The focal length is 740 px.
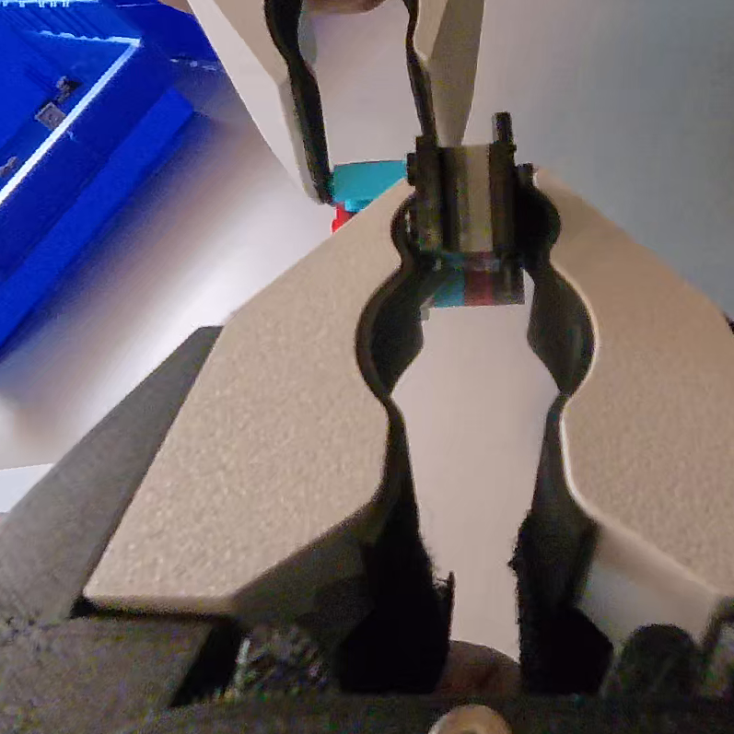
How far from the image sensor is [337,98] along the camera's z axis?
1.128ft

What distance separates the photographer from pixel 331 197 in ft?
0.515

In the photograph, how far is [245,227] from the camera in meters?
0.337

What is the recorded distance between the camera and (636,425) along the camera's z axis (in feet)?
0.259

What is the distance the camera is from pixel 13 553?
7.6 centimetres

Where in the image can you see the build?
(367, 180)

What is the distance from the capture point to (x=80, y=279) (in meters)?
0.413

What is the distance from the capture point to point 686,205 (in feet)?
0.641

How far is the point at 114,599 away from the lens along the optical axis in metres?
0.072
